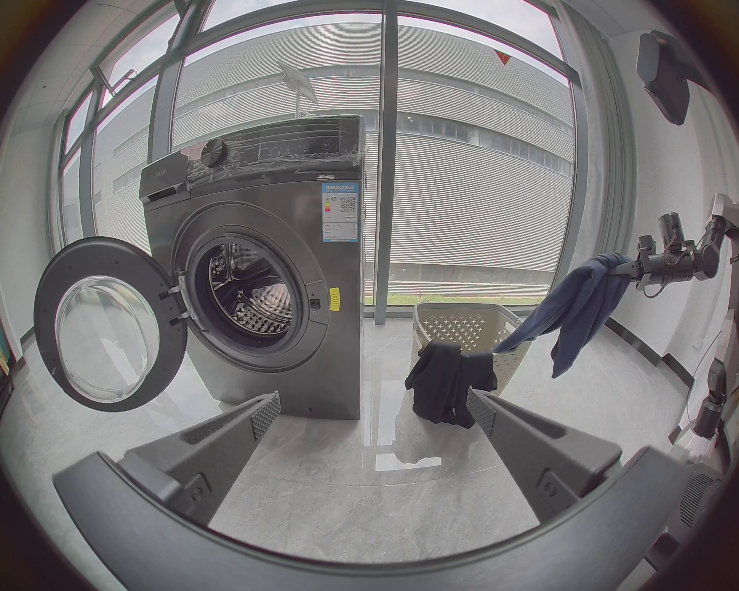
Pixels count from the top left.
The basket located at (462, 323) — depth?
0.737 m.
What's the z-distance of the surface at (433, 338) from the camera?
0.761 m.
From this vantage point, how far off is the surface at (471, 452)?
0.500 m.
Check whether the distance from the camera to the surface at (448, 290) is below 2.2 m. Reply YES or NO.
YES.
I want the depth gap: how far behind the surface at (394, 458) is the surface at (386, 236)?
0.484 m.
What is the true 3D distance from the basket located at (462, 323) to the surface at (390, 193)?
0.680 m.
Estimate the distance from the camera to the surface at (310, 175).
0.317 m.
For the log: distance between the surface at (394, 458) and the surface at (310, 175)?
0.766 m.
